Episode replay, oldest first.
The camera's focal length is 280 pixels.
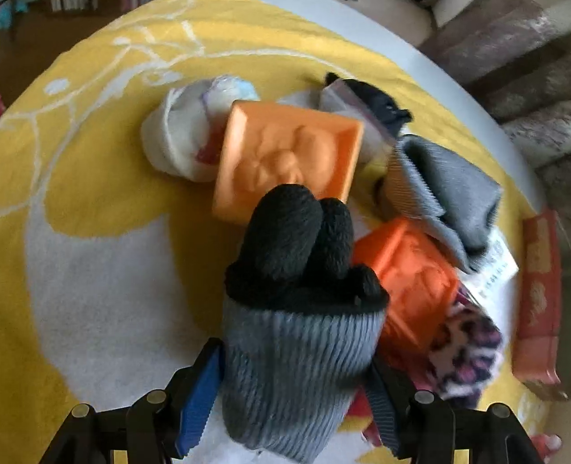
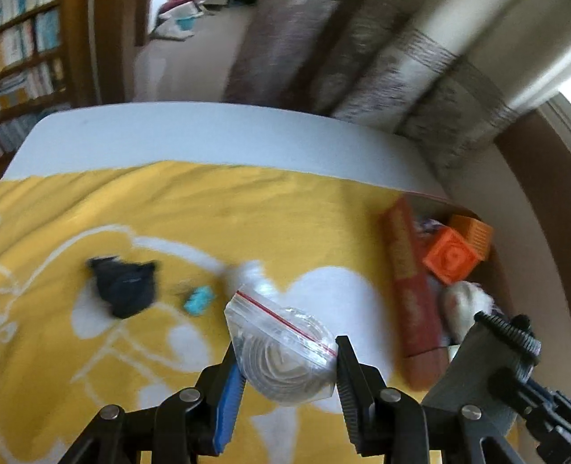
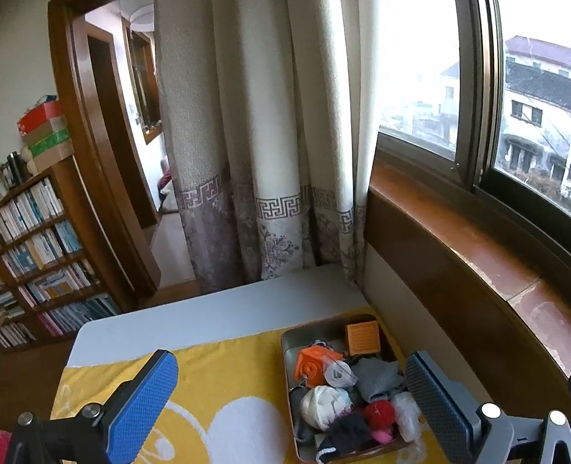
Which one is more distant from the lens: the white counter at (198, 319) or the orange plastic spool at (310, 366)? white counter
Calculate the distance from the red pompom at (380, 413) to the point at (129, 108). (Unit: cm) 294.3
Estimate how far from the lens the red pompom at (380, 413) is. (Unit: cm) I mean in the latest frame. 26.1
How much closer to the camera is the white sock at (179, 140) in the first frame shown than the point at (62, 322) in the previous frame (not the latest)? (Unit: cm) 6.4
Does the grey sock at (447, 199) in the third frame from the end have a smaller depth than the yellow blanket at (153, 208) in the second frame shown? yes
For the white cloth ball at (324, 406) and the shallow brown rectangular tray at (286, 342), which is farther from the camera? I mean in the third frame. shallow brown rectangular tray
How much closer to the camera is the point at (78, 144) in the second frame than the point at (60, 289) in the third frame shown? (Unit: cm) 96.3
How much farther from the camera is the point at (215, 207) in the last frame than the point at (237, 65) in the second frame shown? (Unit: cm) 16.3
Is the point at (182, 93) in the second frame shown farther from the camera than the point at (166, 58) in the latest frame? yes
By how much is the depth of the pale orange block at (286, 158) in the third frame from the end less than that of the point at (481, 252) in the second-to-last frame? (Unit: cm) 21.9
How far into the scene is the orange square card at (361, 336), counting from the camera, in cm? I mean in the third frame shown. 41.2
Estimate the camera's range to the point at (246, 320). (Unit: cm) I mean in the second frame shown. 9.8
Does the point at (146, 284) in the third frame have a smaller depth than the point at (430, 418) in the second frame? no
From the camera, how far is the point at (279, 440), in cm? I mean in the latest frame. 32.4
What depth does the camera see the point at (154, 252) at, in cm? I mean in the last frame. 223.4
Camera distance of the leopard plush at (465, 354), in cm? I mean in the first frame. 9.1
